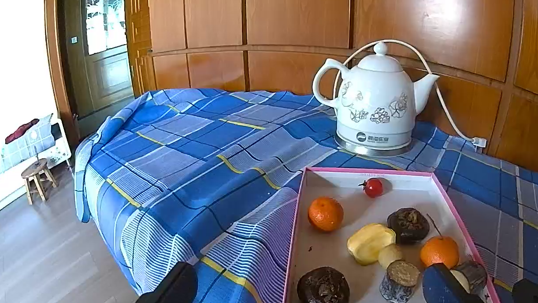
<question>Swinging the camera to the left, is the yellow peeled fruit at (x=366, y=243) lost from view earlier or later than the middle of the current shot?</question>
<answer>Earlier</answer>
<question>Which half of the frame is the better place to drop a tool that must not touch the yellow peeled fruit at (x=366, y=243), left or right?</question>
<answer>Left</answer>
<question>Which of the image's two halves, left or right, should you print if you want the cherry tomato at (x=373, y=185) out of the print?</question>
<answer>Left</answer>
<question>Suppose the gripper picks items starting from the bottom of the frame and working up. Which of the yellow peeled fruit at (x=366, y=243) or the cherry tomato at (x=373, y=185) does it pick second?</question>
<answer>The cherry tomato</answer>
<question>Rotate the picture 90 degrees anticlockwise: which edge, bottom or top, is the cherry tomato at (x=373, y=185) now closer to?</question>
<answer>Top</answer>
